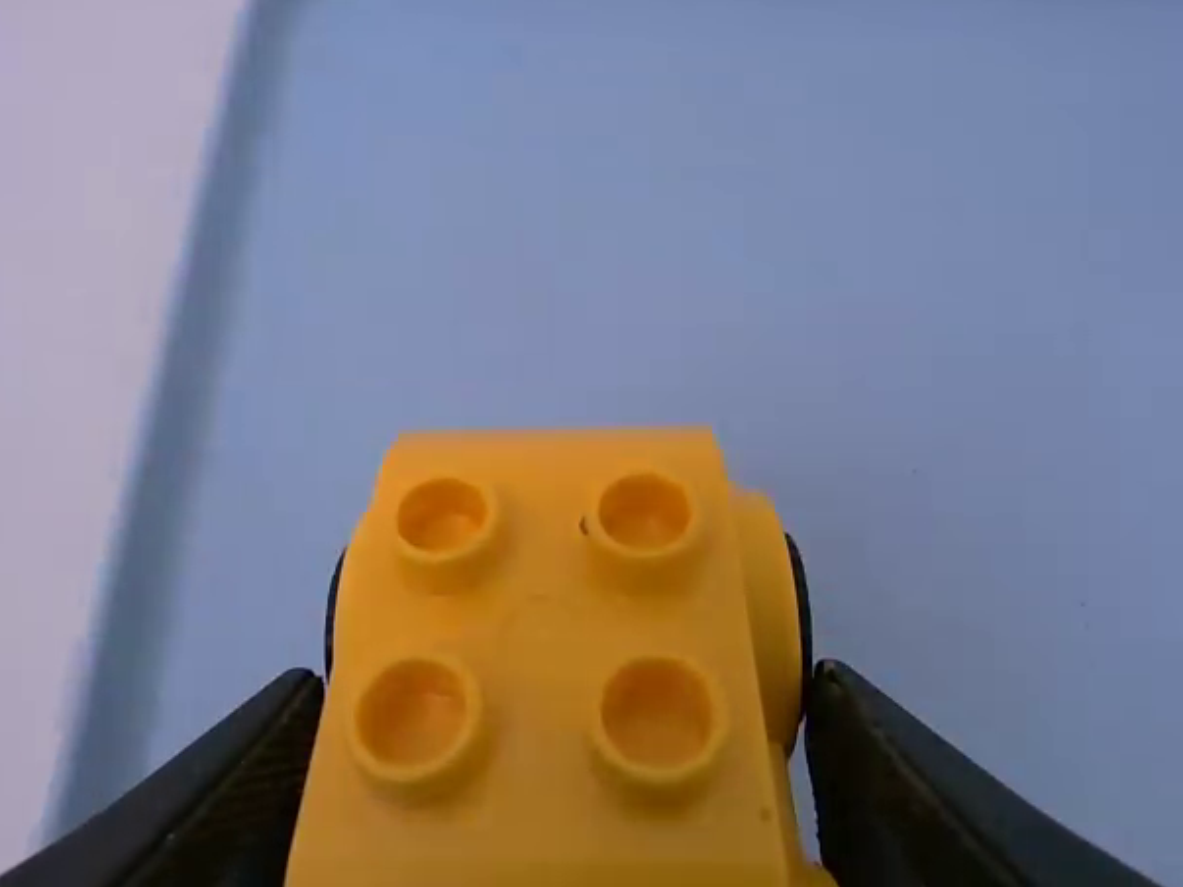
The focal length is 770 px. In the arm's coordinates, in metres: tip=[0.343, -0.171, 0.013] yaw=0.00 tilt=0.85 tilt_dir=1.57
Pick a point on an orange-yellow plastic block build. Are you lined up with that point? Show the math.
Orange-yellow plastic block build: pixel (540, 605)
Where the gripper would land if lowered vertically: (563, 709)
Offset right in the picture ≈ -0.002 m
Offset up in the picture ≈ 0.008 m
Picture right, in the arm's axes = (cos(yaw), sin(yaw)) = (cos(0.00), sin(0.00)) = (1.000, 0.000)
Picture up, in the arm's axes = (-sin(yaw), cos(yaw)) = (0.000, 1.000)
Move = offset right × picture right + offset up × picture up = -0.002 × (1.000, 0.000) + 0.008 × (0.000, 1.000) = (-0.002, 0.008) m
New position = tip + move = (0.343, -0.171) + (-0.002, 0.008) = (0.341, -0.163) m
Distance to move = √((-0.002)² + 0.008²) = 0.008 m
Lined up (within 0.02 m)? 0.008 < 0.02, so yes
